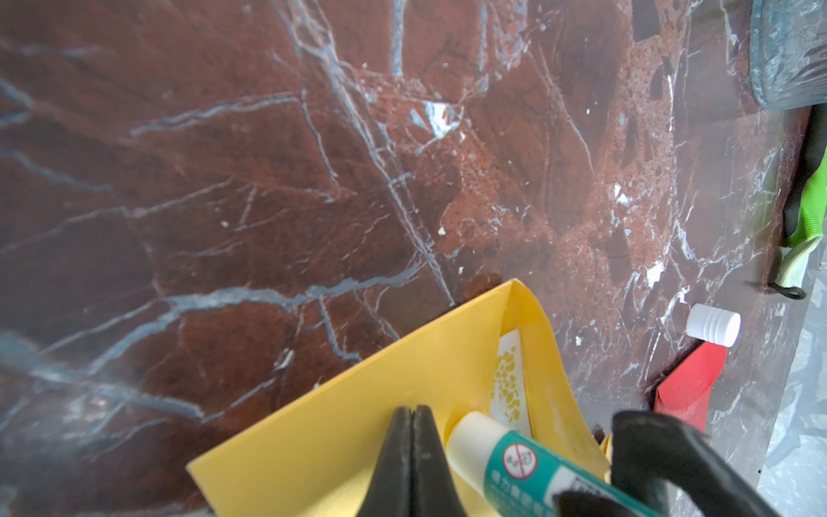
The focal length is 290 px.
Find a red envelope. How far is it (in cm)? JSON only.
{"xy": [684, 384], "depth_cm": 21.4}
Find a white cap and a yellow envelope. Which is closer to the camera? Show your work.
White cap: pixel (713, 325), depth ≈ 20.3 cm
Yellow envelope: pixel (359, 403), depth ≈ 8.9 cm
Comparison: 8.9 < 20.3
Closer: yellow envelope
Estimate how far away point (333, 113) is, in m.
0.075
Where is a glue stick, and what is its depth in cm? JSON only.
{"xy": [514, 461], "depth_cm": 8.5}
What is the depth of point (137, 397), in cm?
6.3
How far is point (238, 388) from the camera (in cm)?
7.3
